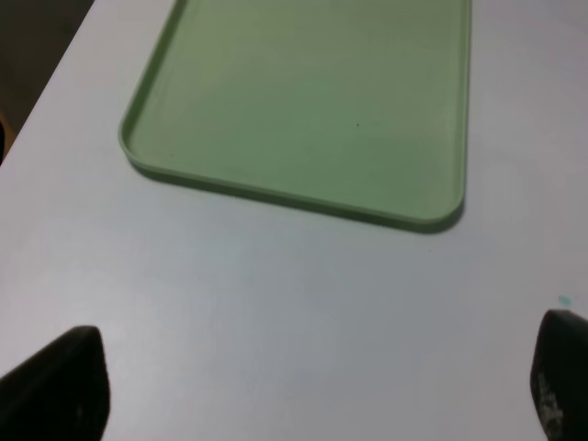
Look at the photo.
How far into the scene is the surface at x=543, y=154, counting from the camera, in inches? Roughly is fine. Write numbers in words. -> eighteen inches
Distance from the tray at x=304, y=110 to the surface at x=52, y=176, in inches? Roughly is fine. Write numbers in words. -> eight inches
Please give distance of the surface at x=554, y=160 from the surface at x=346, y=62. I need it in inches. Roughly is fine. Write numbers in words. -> eight inches
